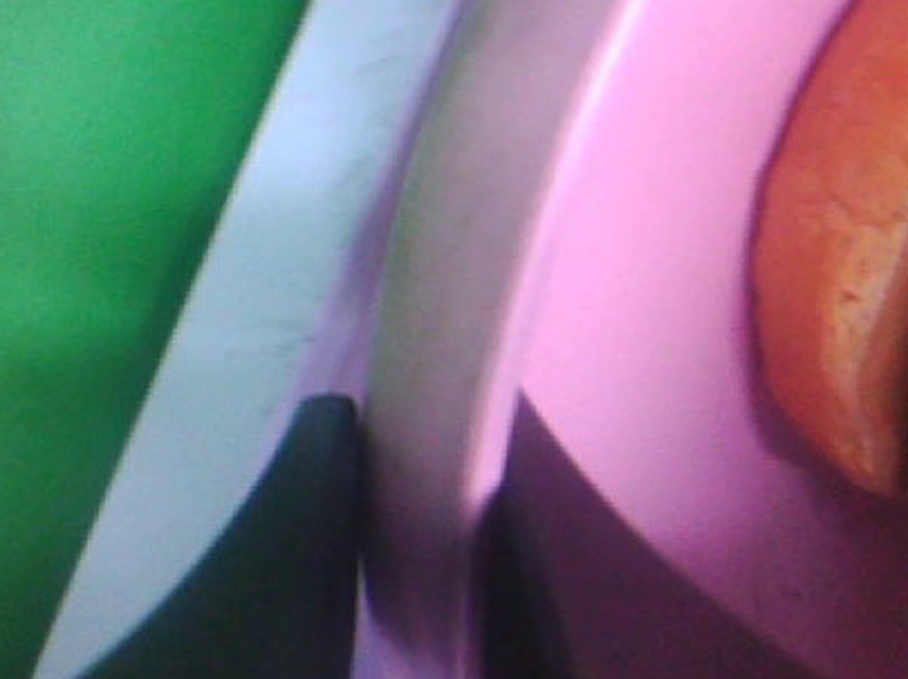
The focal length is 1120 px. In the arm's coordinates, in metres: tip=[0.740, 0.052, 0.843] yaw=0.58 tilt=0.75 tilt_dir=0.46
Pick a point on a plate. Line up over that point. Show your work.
Plate: at (653, 245)
Where the gripper would land: (226, 353)
Gap right in the picture: about 0.044 m
Gap up in the picture: about 0.012 m
Picture right, in the arm's axes = (cos(yaw), sin(yaw)) = (cos(0.58), sin(0.58)) = (0.836, 0.548)
Picture up, in the arm's axes = (-sin(yaw), cos(yaw)) = (-0.548, 0.836)
Move = gap right * picture right + gap up * picture up = 0.044 * (0.836, 0.548) + 0.012 * (-0.548, 0.836) = (0.030, 0.034) m
Goal = tip + move = (0.740, 0.052) + (0.030, 0.034) = (0.770, 0.086) m
Length of the move = sqrt(0.030^2 + 0.034^2) = 0.045 m
Lined up to begin with (within 0.02 m)? 0.045 >= 0.02, so no
